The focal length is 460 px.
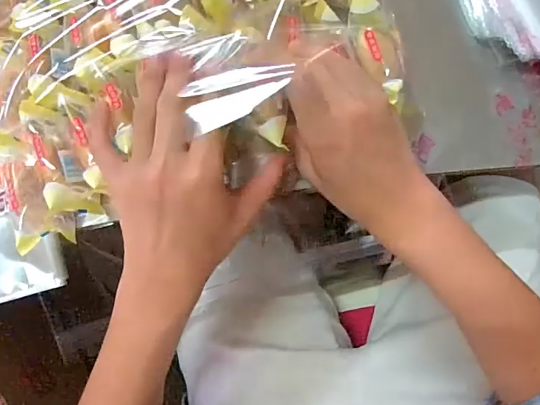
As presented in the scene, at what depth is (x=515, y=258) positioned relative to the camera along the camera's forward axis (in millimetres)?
434

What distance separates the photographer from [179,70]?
0.30 meters

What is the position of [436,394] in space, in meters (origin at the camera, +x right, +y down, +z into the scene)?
(0.165, 0.185, 0.400)

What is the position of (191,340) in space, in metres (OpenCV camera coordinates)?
(-0.086, 0.146, 0.468)

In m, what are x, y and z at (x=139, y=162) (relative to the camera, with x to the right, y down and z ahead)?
(-0.084, -0.028, 0.290)

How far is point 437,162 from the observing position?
375 millimetres

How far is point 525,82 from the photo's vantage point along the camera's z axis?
376 mm

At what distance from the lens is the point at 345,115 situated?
0.929 ft

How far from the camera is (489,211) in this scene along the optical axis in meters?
0.45

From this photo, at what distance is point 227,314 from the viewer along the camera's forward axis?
455 mm

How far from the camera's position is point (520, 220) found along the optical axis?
44.1cm

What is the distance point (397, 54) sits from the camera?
0.32 metres
